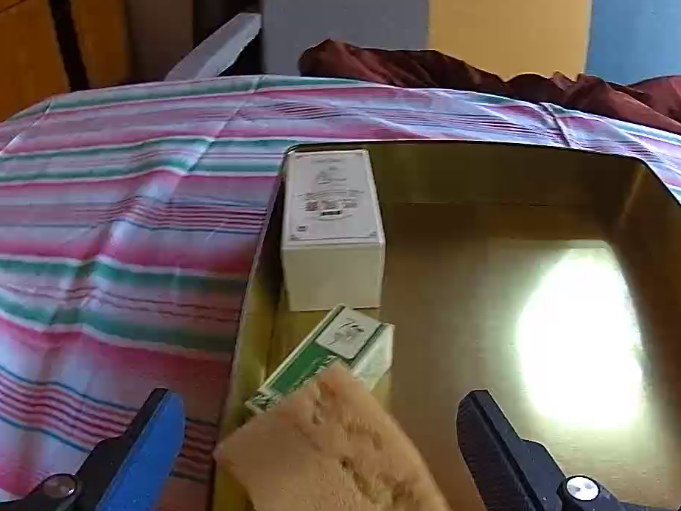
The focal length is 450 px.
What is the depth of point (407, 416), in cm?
20.8
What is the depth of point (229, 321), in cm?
26.0
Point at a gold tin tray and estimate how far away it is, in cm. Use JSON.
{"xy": [553, 280], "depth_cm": 26.4}
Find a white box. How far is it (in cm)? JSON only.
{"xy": [332, 231], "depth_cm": 23.1}
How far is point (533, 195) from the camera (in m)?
0.312
